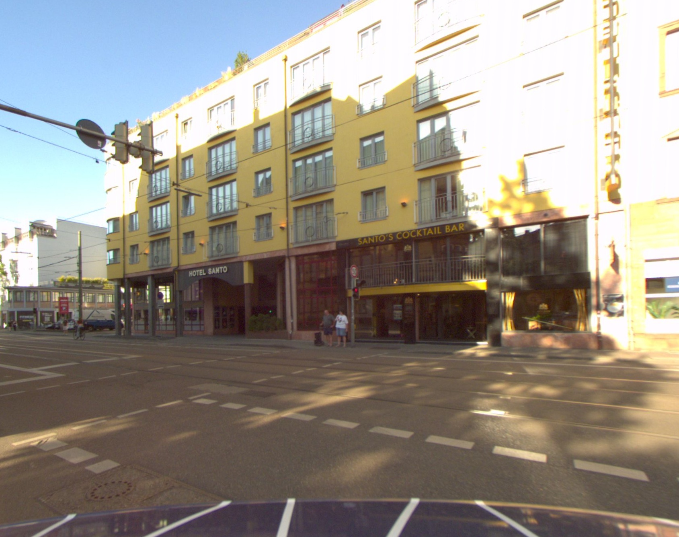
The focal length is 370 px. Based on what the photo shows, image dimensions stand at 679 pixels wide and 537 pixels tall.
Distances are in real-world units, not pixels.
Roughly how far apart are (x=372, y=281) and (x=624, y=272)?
944cm

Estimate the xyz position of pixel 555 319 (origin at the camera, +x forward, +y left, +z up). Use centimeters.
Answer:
(1516, -814, -205)

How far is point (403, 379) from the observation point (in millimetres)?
9168

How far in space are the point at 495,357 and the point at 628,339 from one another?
15.0 feet

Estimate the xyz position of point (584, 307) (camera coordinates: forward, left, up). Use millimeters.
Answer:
(14707, -8837, -1545)

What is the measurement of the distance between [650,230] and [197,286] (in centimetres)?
2684

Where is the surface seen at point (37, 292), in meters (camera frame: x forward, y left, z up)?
(50.47, 46.34, -3.36)

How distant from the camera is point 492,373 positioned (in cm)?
1016

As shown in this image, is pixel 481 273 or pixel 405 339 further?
pixel 405 339

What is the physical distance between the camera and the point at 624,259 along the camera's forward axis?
47.0 feet

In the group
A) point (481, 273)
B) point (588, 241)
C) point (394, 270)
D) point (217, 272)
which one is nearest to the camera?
point (588, 241)

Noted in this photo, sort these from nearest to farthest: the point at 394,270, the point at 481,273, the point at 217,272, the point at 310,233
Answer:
the point at 481,273
the point at 394,270
the point at 310,233
the point at 217,272

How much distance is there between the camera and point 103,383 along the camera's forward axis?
8.42 meters

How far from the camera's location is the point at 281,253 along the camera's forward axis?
2142cm

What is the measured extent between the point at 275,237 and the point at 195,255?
7.26m

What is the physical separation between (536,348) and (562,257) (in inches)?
142

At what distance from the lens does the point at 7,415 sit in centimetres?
562

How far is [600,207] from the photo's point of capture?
14.7 m

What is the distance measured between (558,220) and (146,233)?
2691cm

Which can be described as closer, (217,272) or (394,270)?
(394,270)

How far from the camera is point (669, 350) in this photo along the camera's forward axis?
530 inches

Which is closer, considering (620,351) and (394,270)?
(620,351)

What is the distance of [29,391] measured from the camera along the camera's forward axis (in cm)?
754
